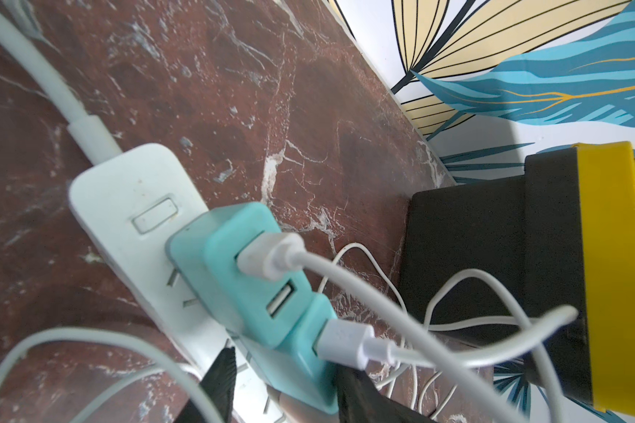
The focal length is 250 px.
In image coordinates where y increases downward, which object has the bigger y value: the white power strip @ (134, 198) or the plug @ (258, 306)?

the plug

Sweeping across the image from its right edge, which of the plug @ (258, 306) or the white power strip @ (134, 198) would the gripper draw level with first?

the plug

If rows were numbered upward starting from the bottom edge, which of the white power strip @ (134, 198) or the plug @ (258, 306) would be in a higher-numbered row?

the white power strip

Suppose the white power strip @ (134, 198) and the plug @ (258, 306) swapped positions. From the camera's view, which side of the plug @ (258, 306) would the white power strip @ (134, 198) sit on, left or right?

right

